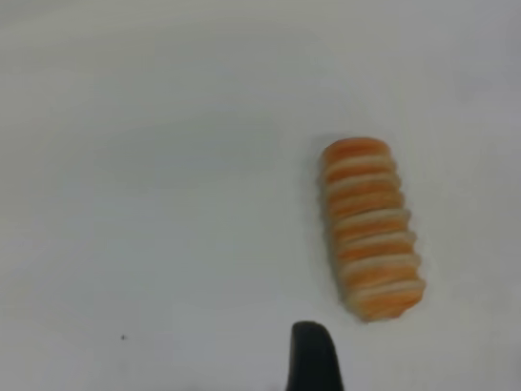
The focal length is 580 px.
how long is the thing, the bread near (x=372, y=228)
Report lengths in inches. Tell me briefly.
The overall length of the bread near (x=372, y=228) works out to 5.9 inches.
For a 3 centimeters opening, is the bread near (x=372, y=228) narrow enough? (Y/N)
N.
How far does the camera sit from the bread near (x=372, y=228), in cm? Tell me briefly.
In this image, the depth of the bread near (x=372, y=228) is roughly 45.1 centimeters.
